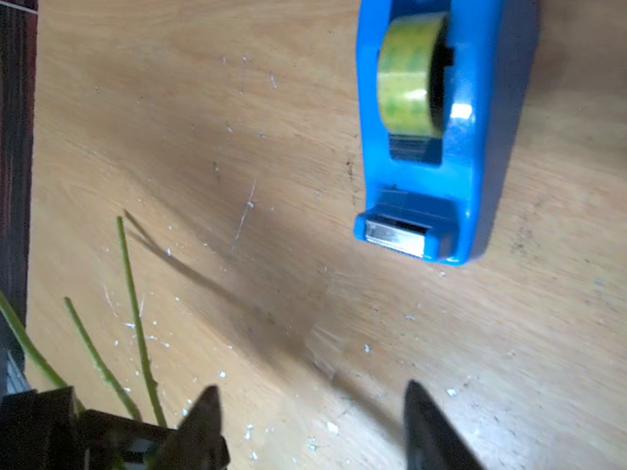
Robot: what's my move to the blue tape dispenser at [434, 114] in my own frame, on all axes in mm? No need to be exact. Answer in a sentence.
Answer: Shift 45 mm to the right, 54 mm up and 65 mm forward.
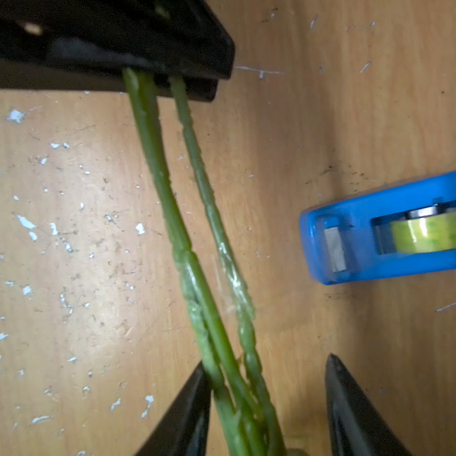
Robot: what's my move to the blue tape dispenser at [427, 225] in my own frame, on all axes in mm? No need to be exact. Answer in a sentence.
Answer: Shift 92 mm to the right, 24 mm up and 68 mm forward.
